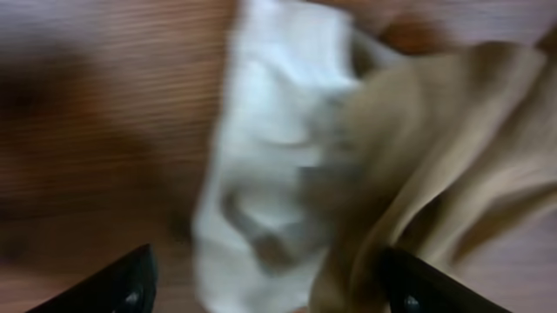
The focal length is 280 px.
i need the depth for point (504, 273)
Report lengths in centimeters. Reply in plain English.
Point (504, 273) sits 18.1 cm from the camera.
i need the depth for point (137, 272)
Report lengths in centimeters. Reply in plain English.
Point (137, 272) sits 8.0 cm from the camera.
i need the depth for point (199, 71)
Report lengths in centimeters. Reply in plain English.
Point (199, 71) sits 12.0 cm from the camera.
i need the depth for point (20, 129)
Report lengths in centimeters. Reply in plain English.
Point (20, 129) sits 13.0 cm from the camera.
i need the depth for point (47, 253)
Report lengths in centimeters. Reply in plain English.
Point (47, 253) sits 16.4 cm from the camera.
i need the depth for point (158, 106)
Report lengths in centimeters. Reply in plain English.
Point (158, 106) sits 12.6 cm from the camera.
